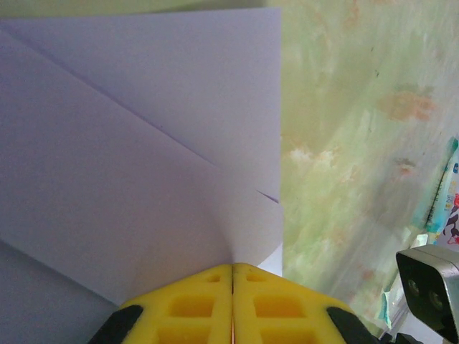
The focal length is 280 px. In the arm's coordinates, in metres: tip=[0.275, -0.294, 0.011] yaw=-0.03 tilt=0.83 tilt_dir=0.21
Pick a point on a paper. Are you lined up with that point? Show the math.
Paper: at (109, 202)
Where the gripper would land if it went straight down: (232, 259)
Gap right in the image ≈ -0.038 m
Gap up in the image ≈ 0.035 m
Image right, in the arm's axes = (cos(yaw), sin(yaw)) = (cos(-0.03), sin(-0.03)) = (1.000, -0.030)
Image up, in the arm's axes = (-sin(yaw), cos(yaw)) = (0.030, 1.000)
Move = gap right · image right + gap up · image up = -0.038 · (1.000, -0.030) + 0.035 · (0.030, 1.000) = (-0.037, 0.036) m
Target = tip + move = (0.275, -0.294) + (-0.037, 0.036) = (0.238, -0.258) m
Distance to move = √((-0.037)² + 0.036²) = 0.052 m
Lined up (within 0.02 m)? 0.052 ≥ 0.02, so no
